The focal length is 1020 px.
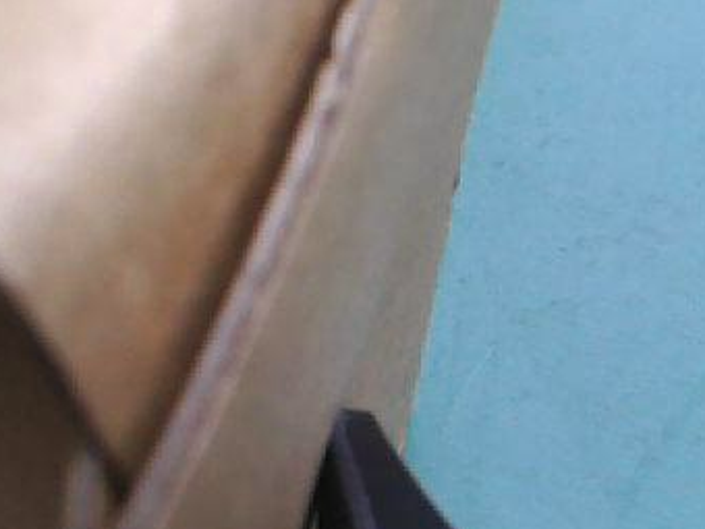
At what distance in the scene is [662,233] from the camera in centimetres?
26.0

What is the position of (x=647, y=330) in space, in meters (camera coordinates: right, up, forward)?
(0.068, -0.015, 0.249)

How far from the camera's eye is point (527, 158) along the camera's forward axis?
0.269 meters

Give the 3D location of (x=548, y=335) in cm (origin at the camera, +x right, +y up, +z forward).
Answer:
(4.5, -1.6, 24.8)

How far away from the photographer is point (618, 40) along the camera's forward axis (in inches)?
11.28

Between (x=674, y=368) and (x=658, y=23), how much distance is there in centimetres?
10.1

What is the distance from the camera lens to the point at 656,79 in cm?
28.1

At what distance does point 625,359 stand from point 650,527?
0.124ft

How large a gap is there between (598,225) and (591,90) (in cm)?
4.1

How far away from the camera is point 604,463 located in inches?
9.21

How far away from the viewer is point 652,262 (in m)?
0.257

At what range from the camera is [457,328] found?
0.248 meters

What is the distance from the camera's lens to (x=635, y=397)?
24.1 cm

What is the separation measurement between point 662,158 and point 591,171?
0.060ft

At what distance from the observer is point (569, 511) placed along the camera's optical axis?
0.229m

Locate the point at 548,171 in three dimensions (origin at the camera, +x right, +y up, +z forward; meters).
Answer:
(0.050, 0.024, 0.268)

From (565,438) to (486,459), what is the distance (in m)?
0.018

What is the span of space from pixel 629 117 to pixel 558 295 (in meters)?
0.056
